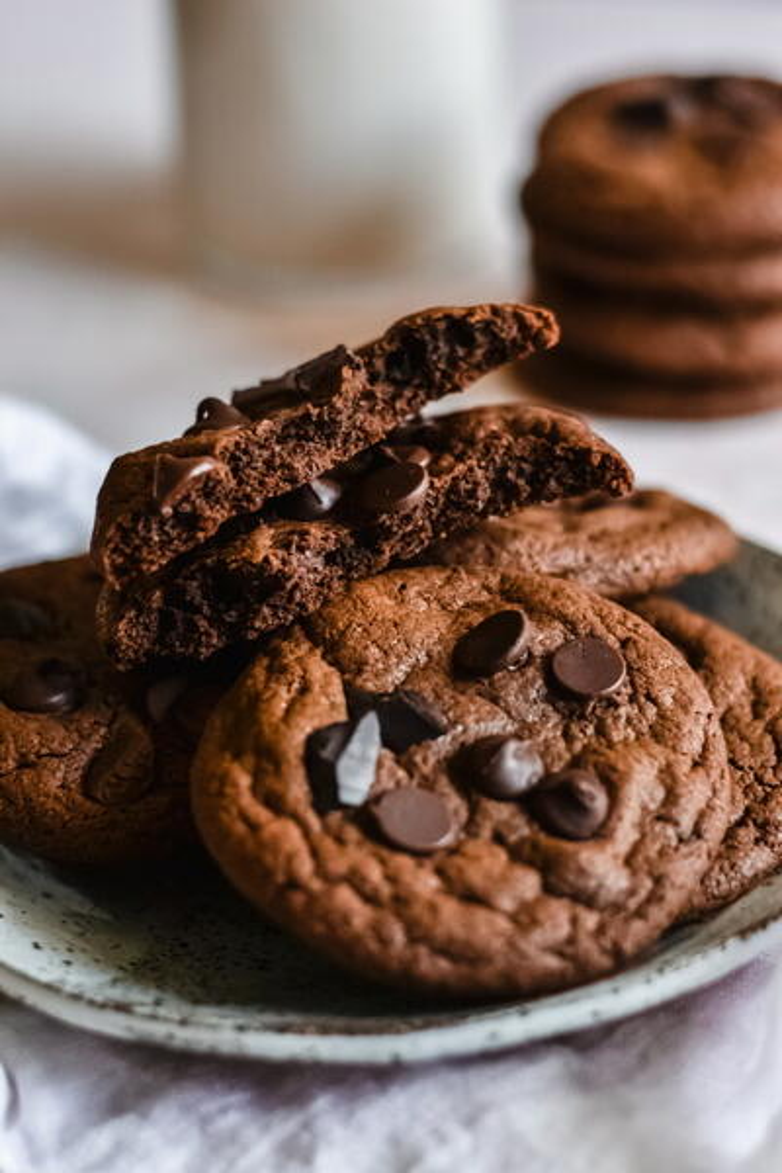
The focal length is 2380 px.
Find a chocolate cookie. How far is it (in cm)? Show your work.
Pixel: (468, 781)
Edge pixels: (194, 773), (726, 788)
Span in the image = √((726 - 194)² + (788 - 773)²) = 532 px
True span ≈ 7.5 cm
Depth = focal length × true span / span in the image = 2380 × 7.5 / 532 = 33.6 cm
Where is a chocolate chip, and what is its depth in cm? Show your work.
Pixel: (300, 384)
Edge pixels: (235, 405), (358, 360)
Span in the image = √((358 - 235)² + (405 - 360)²) = 131 px
True span ≈ 2.1 cm
Depth = focal length × true span / span in the image = 2380 × 2.1 / 131 = 38.2 cm
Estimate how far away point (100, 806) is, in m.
0.363
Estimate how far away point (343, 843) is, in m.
0.327
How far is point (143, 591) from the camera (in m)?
0.360
